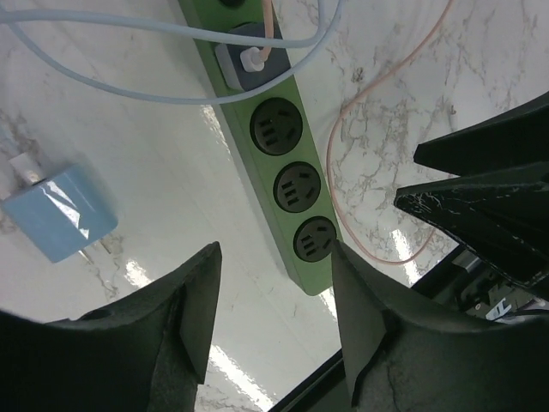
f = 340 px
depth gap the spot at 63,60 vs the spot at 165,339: 11.0cm
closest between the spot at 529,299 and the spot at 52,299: the spot at 52,299
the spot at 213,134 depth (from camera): 23.2cm
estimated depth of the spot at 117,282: 23.3cm
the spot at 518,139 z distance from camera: 19.1cm
